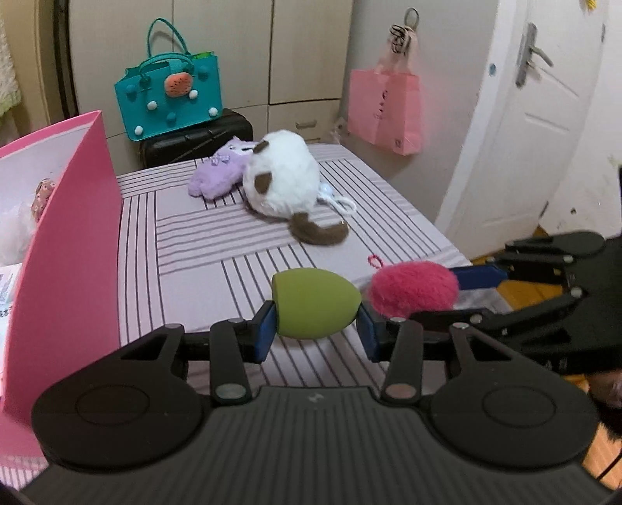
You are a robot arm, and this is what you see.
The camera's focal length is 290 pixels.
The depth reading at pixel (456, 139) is 727 mm.
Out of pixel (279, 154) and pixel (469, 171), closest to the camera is pixel (279, 154).
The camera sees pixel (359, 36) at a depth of 951 mm.
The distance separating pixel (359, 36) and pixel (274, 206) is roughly 1081 mm.
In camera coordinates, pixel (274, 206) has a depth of 249 mm.
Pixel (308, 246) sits 253 mm from the camera.
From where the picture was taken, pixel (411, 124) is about 806 mm away.
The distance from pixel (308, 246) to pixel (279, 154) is 84 mm.
